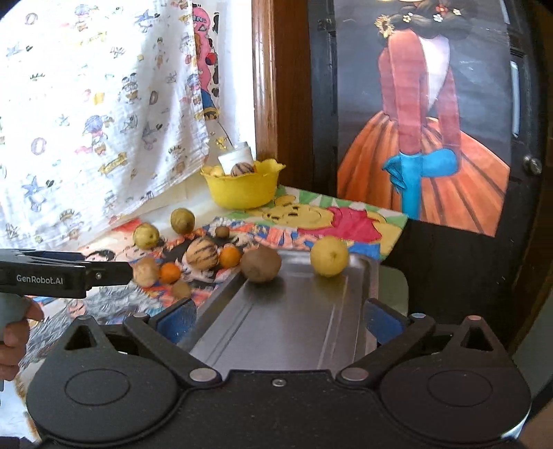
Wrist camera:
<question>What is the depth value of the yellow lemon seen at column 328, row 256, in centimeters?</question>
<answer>Estimated at 33 cm.</answer>
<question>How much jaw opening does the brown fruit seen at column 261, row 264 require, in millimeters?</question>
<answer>I'd estimate 55 mm.</answer>
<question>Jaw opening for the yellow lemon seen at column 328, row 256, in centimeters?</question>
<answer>About 5 cm across.</answer>
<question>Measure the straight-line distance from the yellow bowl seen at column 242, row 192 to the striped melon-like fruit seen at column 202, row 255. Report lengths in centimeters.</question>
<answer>I'd say 25 cm.</answer>
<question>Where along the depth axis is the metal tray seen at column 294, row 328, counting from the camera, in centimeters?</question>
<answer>28 cm from the camera.</answer>
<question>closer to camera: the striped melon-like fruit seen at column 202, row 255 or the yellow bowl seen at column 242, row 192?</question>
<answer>The striped melon-like fruit sits closer.</answer>
